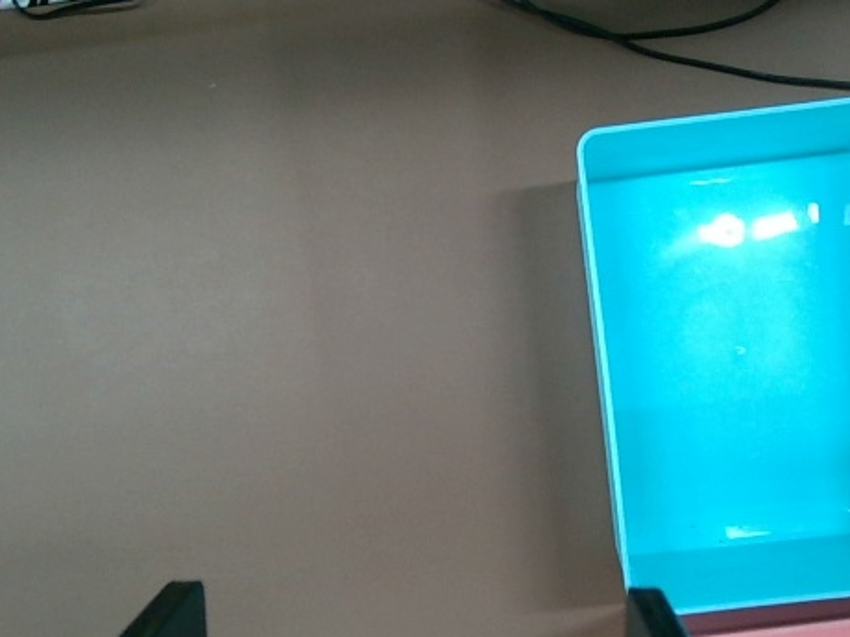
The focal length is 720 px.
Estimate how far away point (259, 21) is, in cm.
58.3
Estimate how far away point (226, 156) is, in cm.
58.3
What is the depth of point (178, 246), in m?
0.584
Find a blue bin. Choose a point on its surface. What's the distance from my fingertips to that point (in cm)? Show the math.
Where the fingertips would meet: at (421, 602), depth ≈ 16.4 cm
Blue bin: at (778, 252), depth ≈ 55.9 cm
Forward = object depth − fingertip depth = 55.9 − 16.4 = 39.5 cm
Right of the fingertips ≈ 25.4 cm
Down from the fingertips ≈ -13.1 cm
Distance = √(forward² + right² + down²) = √(39.5² + 25.4² + (-13.1)²) = 48.8 cm
